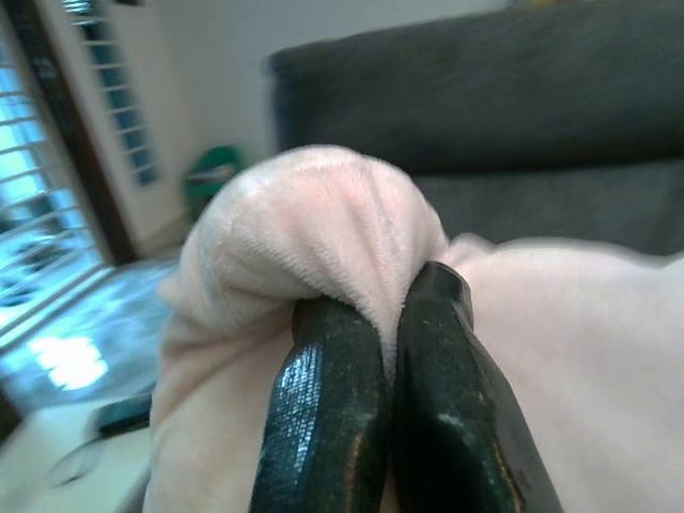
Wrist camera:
**Question:** Tell me the depth offset from pixel (x=355, y=308) to pixel (x=644, y=329). Reply in plain English.
**Answer:** 3.5 cm.

**Question:** What distance is pixel (x=381, y=270) from the camera at? Reply in plain English.
**Answer:** Around 7.1 cm.

**Question:** Distance of pixel (x=502, y=344) from the lens? Reply in plain English.
**Answer:** The camera is 9.6 cm from pixel (x=502, y=344).

**Question:** Give me the range from the camera to pixel (x=630, y=305). Reply in plain English.
**Answer:** Roughly 10.9 cm.

**Question:** How far away from the viewer does pixel (x=643, y=362) sit? Reply in plain English.
**Answer:** 9.7 cm, roughly.

**Question:** how far is pixel (x=502, y=344) from pixel (x=643, y=362) in real life
Reply in plain English.
**Answer:** Roughly 3.3 cm in a straight line.

